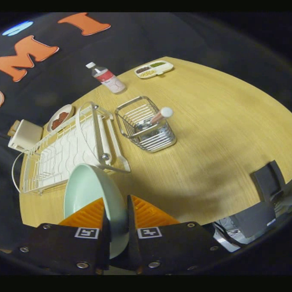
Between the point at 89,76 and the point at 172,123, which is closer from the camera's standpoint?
the point at 172,123

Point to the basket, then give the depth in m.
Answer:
[145, 124], 0.308 m

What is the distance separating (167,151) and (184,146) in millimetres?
41

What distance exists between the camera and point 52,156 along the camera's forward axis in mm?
369

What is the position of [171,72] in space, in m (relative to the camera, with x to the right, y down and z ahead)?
(0.120, -0.270, 0.371)

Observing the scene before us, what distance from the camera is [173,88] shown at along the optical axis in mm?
336

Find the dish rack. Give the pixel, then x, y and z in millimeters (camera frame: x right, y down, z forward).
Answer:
(68, 150), at (-287, 17, 352)

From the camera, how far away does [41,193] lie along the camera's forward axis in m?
0.307

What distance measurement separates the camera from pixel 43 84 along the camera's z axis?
385mm

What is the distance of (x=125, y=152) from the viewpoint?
0.303 metres

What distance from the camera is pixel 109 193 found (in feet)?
0.349

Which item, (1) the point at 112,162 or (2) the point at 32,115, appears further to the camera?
(2) the point at 32,115

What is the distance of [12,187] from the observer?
39.0 centimetres

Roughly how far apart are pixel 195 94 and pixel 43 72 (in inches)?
28.83

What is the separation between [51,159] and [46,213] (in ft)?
0.813

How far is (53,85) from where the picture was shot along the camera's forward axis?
1.417 feet

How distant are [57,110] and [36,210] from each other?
63.5 cm

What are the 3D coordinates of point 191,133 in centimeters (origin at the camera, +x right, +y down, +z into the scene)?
(11.4, -2.9, 26.8)

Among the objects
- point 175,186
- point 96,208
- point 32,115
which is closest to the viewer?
point 96,208
